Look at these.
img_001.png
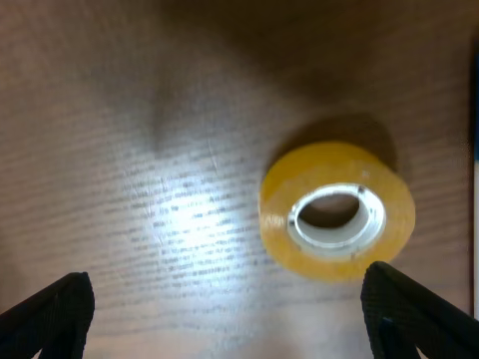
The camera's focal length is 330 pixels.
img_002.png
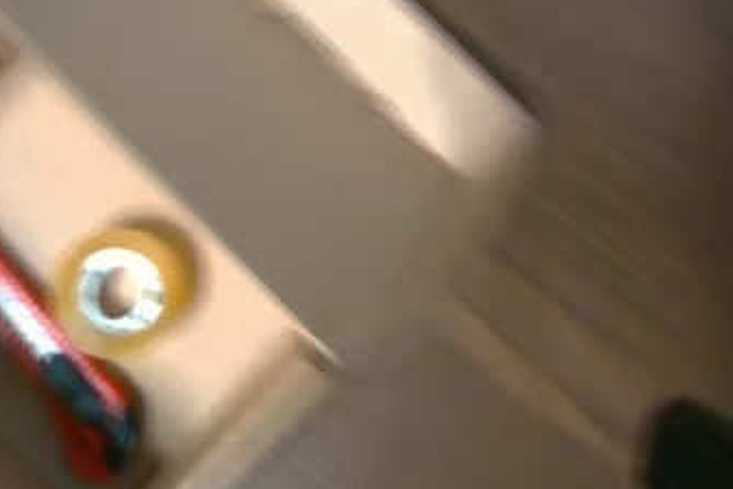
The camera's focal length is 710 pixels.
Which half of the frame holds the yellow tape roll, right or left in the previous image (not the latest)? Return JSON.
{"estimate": "right"}

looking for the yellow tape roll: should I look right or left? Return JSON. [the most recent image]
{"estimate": "left"}

